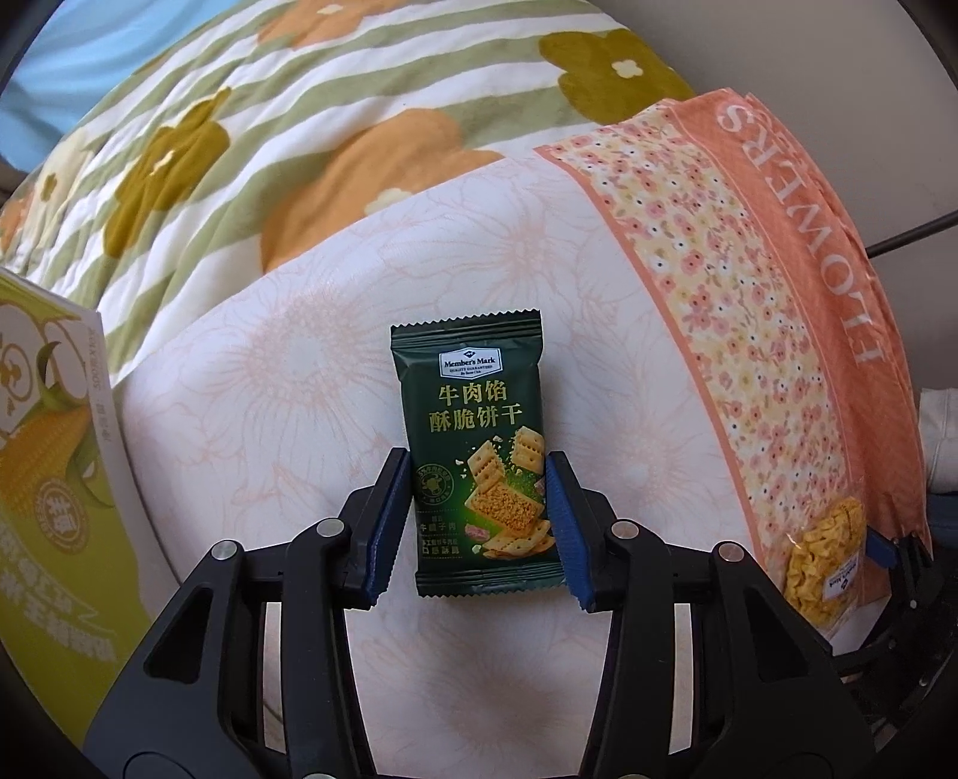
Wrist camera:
Looking at the picture, what's the actual width of the dark green cracker packet?
A: 42 mm
B: 24 mm

A

Say the depth of the dark green cracker packet.
A: 118 mm
B: 66 mm

A

